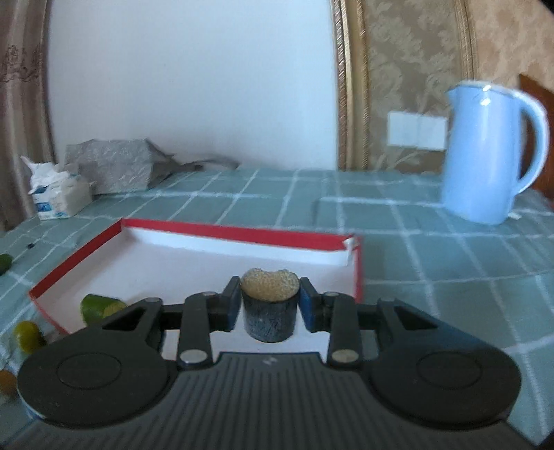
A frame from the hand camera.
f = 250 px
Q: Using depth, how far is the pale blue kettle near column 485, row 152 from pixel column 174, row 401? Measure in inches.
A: Roughly 18.6 in.
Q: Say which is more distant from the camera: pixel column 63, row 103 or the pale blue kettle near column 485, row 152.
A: Pixel column 63, row 103.
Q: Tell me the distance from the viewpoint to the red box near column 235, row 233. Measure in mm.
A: Roughly 295 mm.
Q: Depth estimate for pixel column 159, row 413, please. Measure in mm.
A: Roughly 36 mm.
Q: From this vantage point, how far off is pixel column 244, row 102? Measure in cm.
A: Roughly 70.0 cm.
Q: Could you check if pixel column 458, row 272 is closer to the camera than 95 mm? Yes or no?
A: No.
